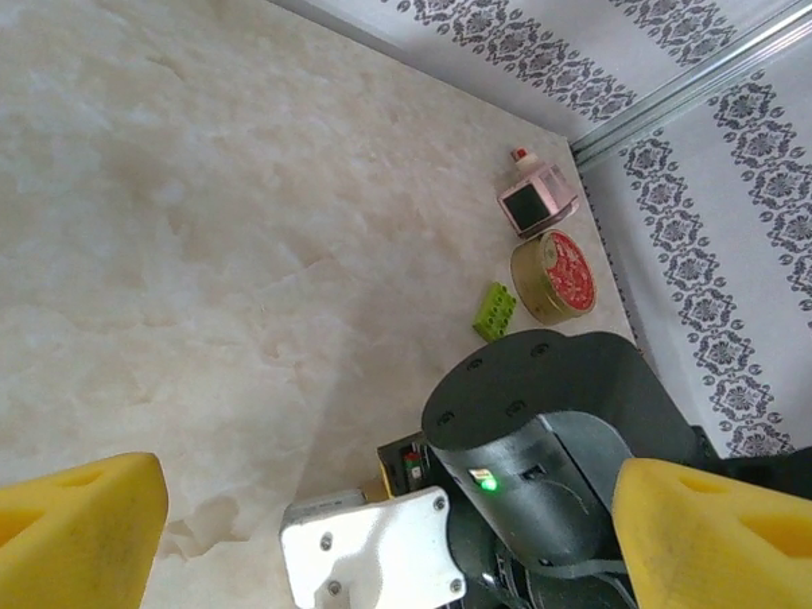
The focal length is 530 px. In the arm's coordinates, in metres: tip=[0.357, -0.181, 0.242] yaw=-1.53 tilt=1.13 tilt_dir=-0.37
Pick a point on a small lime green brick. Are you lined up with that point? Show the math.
Small lime green brick: at (494, 313)
Spot straight below the gripper: (72, 550)
Offset right in the image ≈ 0.299 m
Offset up in the image ≈ 0.215 m
Image right, in the arm's axes = (cos(yaw), sin(yaw)) = (cos(-1.53), sin(-1.53)) = (0.041, -0.999)
Image up, in the arm's axes = (-sin(yaw), cos(yaw)) = (0.999, 0.041)
Move = offset right × image right + offset up × image up = 0.299 × (0.041, -0.999) + 0.215 × (0.999, 0.041) = (0.227, -0.290) m
Target = tip + move = (0.357, -0.181) + (0.227, -0.290) = (0.584, -0.471) m
Distance to move = √(0.227² + (-0.290)²) = 0.368 m
Lined up (within 0.02 m)? 0.368 ≥ 0.02, so no
